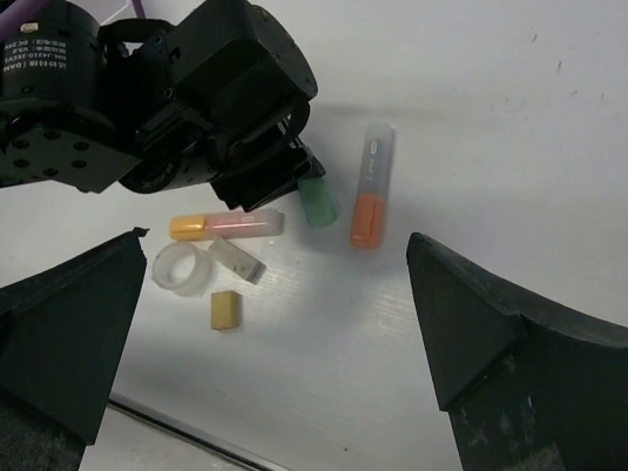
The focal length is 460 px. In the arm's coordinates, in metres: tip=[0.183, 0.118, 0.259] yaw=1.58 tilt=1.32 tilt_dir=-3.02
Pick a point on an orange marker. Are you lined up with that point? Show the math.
Orange marker: at (369, 215)
Going straight down, the gripper lands at: (410, 332)
Error right in the picture ≈ -0.022 m
Error up in the picture ≈ 0.093 m
Picture right, in the arm's axes = (cos(yaw), sin(yaw)) = (cos(1.58), sin(1.58)) = (-0.009, 1.000)
Picture up, in the arm's axes = (-sin(yaw), cos(yaw)) = (-1.000, -0.009)
Move = error right × picture right + error up × picture up = -0.022 × (-0.009, 1.000) + 0.093 × (-1.000, -0.009) = (-0.093, -0.023) m
New position = tip + move = (0.183, 0.118) + (-0.093, -0.023) = (0.090, 0.095) m
Distance to move = √((-0.093)² + (-0.023)²) = 0.096 m
Lined up (within 0.02 m)? 0.096 ≥ 0.02, so no
